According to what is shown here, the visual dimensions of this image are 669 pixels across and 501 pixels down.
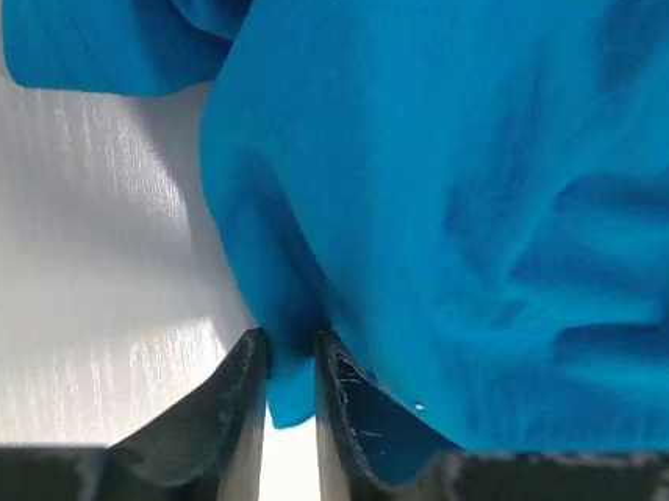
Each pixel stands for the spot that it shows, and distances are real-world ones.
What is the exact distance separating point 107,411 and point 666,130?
0.510ft

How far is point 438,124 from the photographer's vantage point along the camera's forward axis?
130 mm

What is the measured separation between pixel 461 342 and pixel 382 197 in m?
0.052

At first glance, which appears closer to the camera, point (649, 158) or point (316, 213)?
point (316, 213)

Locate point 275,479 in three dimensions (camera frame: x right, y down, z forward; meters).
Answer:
(-0.018, 0.070, 0.184)

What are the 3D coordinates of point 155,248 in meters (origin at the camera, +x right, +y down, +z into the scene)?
(-0.043, 0.000, 0.144)

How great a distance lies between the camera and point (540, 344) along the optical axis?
0.559 ft

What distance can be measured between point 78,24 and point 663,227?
14.7 cm

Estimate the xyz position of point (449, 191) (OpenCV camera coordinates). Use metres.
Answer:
(0.026, -0.013, 0.140)

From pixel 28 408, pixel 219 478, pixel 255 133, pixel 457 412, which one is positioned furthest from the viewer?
pixel 457 412

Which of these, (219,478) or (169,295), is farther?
(169,295)

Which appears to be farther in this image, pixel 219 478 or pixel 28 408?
pixel 28 408

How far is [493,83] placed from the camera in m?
0.134

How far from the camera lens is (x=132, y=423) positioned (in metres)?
0.155

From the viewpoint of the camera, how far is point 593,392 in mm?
179

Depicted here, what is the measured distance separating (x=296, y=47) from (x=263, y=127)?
0.052ft

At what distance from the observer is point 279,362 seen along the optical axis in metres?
0.145

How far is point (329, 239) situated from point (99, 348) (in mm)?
64

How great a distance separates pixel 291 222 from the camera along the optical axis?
0.132 m

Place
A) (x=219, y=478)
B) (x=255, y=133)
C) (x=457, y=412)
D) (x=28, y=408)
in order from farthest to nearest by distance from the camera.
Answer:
1. (x=457, y=412)
2. (x=28, y=408)
3. (x=255, y=133)
4. (x=219, y=478)

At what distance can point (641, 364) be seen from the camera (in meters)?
0.177

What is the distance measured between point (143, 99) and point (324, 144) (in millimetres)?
44

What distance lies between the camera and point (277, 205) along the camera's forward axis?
0.426 feet
